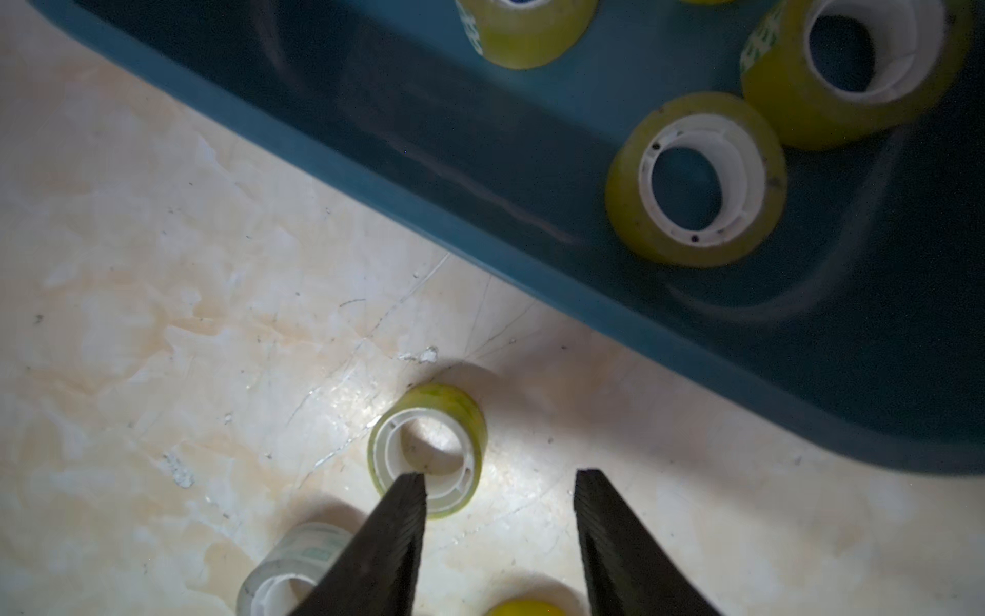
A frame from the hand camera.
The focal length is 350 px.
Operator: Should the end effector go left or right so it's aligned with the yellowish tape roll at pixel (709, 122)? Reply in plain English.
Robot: To line up with the yellowish tape roll at pixel (709, 122), the gripper must shift right.
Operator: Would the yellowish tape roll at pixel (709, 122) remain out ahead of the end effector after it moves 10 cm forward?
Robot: no
